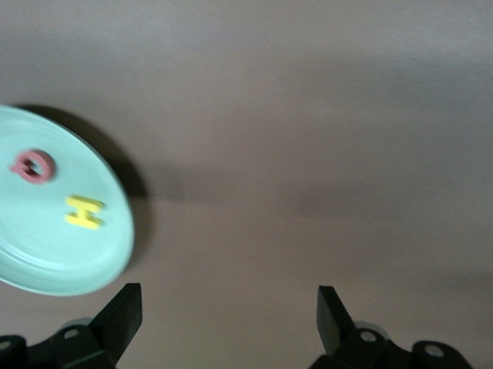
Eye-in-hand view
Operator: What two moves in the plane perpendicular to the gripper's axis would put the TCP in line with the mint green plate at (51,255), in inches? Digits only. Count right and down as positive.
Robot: -8.0, 1.0
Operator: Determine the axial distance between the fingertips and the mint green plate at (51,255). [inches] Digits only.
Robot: 6.0
